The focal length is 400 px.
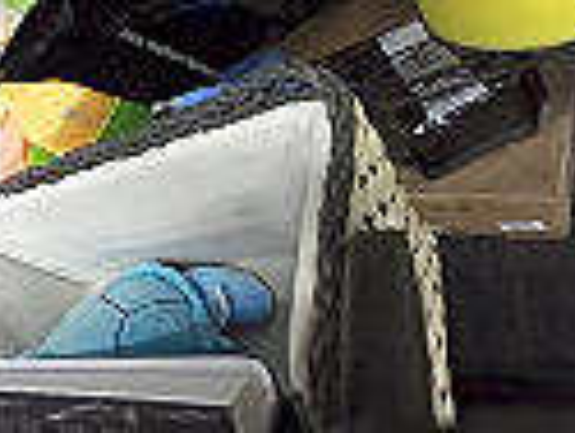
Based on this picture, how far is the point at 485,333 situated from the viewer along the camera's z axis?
781 millimetres

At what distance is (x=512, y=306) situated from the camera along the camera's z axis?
77.4 cm

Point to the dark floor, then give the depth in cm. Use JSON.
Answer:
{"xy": [545, 301], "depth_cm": 75.1}

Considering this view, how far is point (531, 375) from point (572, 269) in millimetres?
198

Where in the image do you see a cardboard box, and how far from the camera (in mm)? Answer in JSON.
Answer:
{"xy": [499, 172], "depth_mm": 529}

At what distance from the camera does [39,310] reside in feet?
1.215

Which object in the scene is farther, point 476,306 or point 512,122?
point 476,306

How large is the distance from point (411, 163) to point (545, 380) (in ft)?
1.542

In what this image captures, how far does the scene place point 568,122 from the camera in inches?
19.97

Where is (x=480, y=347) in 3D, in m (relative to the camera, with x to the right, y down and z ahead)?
(0.357, 0.244, 0.777)

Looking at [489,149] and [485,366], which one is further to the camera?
[485,366]

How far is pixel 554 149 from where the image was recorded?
0.505 meters

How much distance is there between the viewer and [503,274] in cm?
79.7

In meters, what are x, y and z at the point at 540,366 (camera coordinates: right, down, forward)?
(0.431, 0.257, 0.724)

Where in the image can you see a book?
(117,393)

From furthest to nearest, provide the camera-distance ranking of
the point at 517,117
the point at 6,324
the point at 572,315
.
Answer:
the point at 572,315 → the point at 517,117 → the point at 6,324

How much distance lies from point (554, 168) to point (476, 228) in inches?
5.55

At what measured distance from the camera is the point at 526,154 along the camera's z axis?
0.521 m

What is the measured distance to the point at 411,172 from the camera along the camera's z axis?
575 mm

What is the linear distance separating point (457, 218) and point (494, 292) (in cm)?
28.5

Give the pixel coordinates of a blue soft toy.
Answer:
[154, 310]
